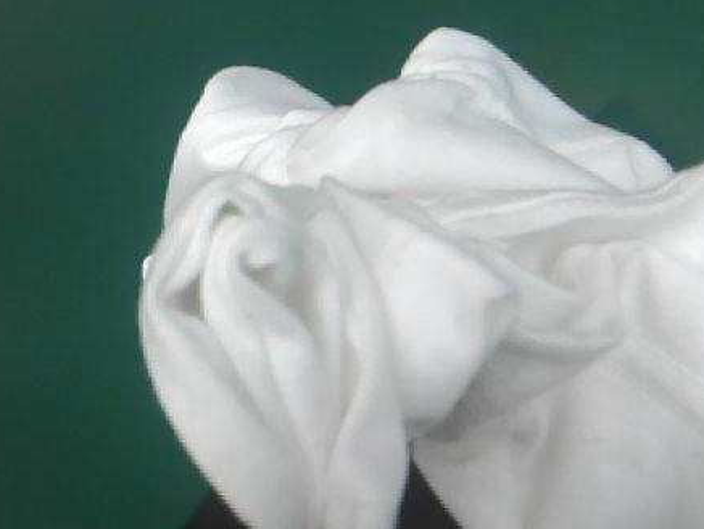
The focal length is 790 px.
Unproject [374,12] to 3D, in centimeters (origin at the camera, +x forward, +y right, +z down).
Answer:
(25.0, 0.7, -7.9)

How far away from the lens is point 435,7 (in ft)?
0.766

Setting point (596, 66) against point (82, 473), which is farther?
point (82, 473)

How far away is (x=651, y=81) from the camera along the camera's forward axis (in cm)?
18.8

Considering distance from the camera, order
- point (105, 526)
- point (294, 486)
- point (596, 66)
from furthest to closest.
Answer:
point (105, 526)
point (596, 66)
point (294, 486)

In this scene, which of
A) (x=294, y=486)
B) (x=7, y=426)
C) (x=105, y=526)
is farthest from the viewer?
(x=7, y=426)

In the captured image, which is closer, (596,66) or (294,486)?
(294,486)

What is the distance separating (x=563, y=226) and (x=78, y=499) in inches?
10.25

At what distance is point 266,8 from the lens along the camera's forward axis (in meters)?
0.285

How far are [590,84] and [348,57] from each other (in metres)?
0.085

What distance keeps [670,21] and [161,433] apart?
221 mm

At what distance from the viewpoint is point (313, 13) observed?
0.269m

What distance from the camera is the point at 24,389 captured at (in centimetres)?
37.9

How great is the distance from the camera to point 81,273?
356 mm

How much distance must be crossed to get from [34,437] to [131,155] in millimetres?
142

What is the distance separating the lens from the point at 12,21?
43.5 centimetres

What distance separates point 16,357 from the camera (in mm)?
389

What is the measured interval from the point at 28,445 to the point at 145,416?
96 millimetres

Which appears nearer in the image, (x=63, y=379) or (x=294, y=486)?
(x=294, y=486)

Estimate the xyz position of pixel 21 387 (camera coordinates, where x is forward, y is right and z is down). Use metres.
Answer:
(0.381, -0.161, 0.060)

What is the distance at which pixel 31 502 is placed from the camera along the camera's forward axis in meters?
0.360

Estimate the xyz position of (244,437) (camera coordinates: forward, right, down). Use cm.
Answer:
(8.6, -1.2, 1.9)

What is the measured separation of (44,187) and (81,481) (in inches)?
5.74
